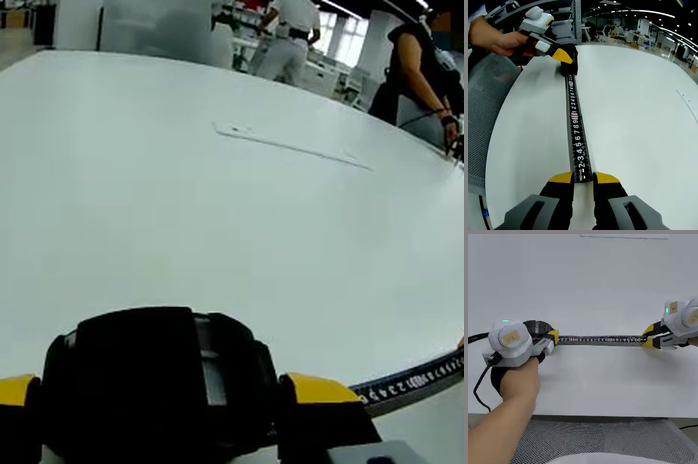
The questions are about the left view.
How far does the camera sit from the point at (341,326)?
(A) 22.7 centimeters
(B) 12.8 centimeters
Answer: (A) 22.7 centimeters
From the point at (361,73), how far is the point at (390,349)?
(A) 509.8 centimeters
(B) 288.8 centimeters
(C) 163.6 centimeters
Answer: (A) 509.8 centimeters
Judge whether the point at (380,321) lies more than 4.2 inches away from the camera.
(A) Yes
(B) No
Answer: (A) Yes
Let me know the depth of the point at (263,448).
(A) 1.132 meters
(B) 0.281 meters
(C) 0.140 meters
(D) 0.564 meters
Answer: (C) 0.140 meters
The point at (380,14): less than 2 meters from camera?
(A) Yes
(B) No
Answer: (B) No
